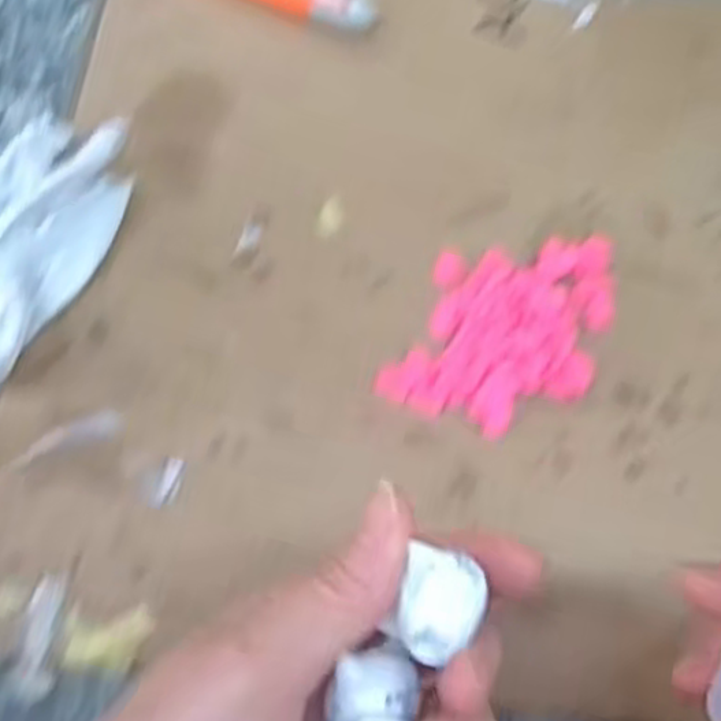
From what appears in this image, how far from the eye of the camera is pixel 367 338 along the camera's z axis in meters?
0.349

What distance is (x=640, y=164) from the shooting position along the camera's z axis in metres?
0.364

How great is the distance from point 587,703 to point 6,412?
0.679ft

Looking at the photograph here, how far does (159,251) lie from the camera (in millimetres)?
357

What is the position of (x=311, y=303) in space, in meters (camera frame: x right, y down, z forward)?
(-0.017, -0.021, 0.354)

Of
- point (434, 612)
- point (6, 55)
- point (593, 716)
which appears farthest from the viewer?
point (6, 55)

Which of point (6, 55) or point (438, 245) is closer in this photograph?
point (438, 245)

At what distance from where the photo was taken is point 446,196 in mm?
363

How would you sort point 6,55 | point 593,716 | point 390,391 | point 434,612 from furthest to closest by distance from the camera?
1. point 6,55
2. point 390,391
3. point 593,716
4. point 434,612

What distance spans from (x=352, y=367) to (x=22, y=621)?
131 millimetres

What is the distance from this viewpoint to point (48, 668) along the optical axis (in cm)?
32.8

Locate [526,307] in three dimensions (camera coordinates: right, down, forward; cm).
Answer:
(5.8, -1.9, 34.4)

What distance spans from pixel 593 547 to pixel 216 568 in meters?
0.121

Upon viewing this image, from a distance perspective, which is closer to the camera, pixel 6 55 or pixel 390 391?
pixel 390 391

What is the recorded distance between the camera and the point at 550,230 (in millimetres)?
356

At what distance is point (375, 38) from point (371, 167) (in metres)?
0.058

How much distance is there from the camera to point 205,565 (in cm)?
33.2

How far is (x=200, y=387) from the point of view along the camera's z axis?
13.58 inches

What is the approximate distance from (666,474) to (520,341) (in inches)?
2.52

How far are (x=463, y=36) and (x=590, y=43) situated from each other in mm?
51

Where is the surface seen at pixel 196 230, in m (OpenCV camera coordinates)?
(-0.059, -0.048, 0.360)

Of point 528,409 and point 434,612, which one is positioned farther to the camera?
point 528,409

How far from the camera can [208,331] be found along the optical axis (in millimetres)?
351
